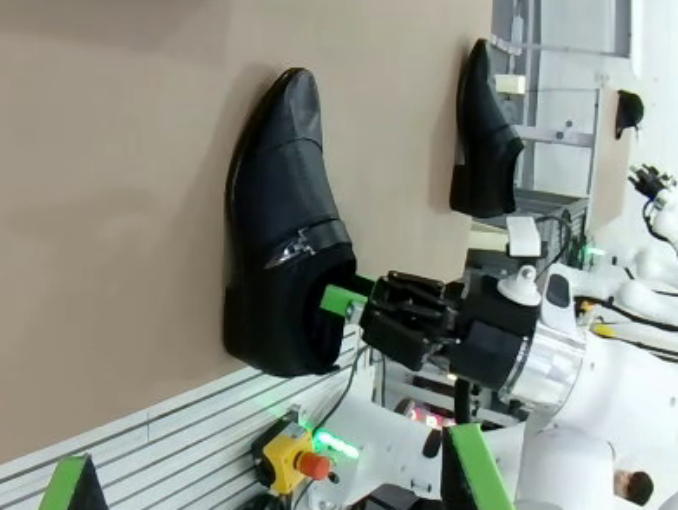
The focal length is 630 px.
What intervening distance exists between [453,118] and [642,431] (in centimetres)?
54.6

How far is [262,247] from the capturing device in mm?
513

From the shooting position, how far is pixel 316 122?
22.08 inches

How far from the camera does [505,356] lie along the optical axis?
0.532 metres

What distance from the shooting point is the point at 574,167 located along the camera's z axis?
4.145 metres

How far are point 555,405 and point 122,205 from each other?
1.334ft

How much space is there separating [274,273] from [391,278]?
0.130 metres

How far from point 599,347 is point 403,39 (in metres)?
0.434

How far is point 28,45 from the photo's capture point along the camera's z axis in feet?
1.130

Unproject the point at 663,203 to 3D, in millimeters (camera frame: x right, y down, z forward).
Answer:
(1366, -221, 2417)

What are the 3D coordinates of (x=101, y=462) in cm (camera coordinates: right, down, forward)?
(-26.0, 23.0, 63.9)

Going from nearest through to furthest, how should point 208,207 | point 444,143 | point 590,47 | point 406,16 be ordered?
1. point 208,207
2. point 406,16
3. point 444,143
4. point 590,47

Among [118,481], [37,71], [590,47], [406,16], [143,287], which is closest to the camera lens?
[37,71]

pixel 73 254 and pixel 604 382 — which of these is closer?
pixel 73 254

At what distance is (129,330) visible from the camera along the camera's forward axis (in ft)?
1.524

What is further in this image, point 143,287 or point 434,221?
point 434,221

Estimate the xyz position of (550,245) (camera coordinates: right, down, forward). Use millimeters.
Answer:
(861, -43, 2475)

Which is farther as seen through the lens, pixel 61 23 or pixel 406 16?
pixel 406 16

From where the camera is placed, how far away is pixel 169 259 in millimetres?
490

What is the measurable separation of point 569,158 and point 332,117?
12.776 feet

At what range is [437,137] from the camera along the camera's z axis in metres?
0.899

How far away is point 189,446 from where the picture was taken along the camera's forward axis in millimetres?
765

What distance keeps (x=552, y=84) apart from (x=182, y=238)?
388.0cm
